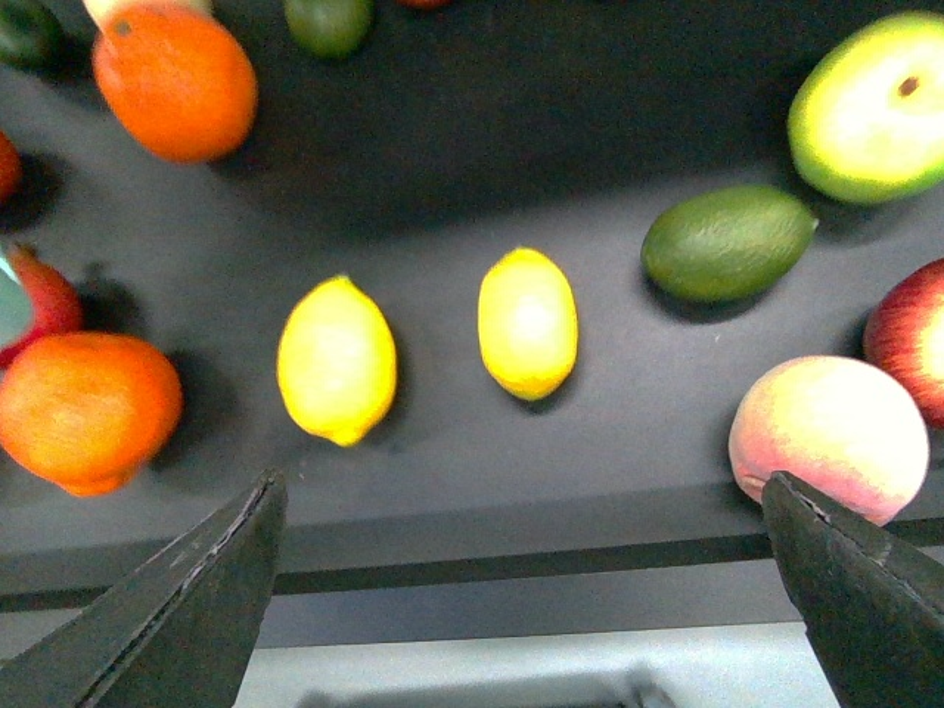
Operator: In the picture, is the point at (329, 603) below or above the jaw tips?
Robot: Below.
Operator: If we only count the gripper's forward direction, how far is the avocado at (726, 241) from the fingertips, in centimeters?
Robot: 17.8 centimeters.
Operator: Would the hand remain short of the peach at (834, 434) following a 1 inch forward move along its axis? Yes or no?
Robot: Yes.
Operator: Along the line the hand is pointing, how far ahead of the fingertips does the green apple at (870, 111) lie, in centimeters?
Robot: 19.1 centimeters.
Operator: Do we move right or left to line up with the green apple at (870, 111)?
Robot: Right.
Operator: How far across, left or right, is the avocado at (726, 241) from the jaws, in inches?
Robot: 4.1 inches right.
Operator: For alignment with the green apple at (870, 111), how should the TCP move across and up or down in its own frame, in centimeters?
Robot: 16.0 centimeters right; 3.8 centimeters up.
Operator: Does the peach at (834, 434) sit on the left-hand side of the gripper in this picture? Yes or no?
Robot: No.
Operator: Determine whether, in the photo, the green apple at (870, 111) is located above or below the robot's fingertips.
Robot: Above.
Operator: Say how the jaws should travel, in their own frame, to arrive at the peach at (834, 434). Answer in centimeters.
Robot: 12.0 centimeters right; 5.6 centimeters down; 9.0 centimeters forward.
